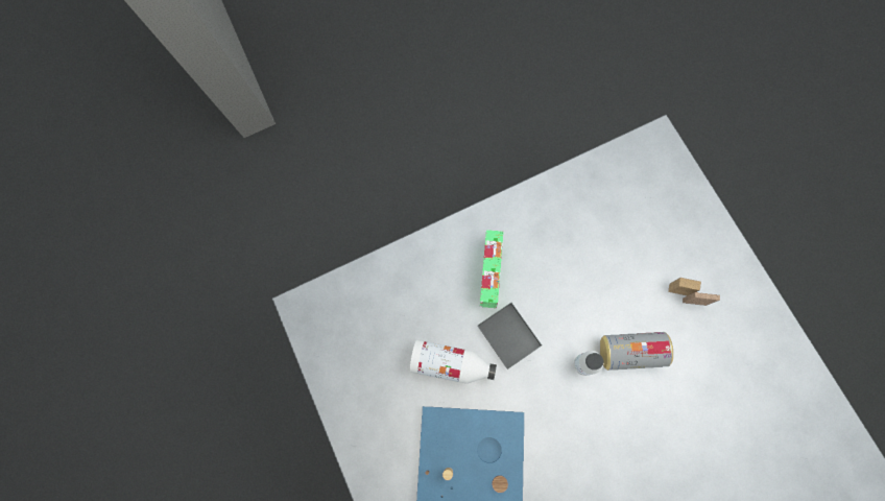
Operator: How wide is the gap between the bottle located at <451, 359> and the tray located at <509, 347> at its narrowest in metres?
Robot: 0.02
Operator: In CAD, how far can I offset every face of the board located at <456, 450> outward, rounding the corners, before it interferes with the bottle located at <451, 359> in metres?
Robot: 0.05
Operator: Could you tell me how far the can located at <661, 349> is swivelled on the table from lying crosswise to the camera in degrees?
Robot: 3
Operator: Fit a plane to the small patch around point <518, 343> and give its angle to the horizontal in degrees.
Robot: 0
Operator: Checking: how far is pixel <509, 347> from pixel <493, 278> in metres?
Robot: 0.15
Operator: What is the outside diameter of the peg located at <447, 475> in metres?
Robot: 0.02
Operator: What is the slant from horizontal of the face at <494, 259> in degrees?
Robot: 0
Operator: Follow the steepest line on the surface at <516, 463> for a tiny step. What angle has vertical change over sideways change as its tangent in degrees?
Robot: 0
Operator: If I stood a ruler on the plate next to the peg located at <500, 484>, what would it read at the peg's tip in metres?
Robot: 0.01
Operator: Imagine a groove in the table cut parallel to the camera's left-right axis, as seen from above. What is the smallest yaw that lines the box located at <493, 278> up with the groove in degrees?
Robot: 84
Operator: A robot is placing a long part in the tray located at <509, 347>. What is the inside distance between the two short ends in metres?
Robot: 0.10
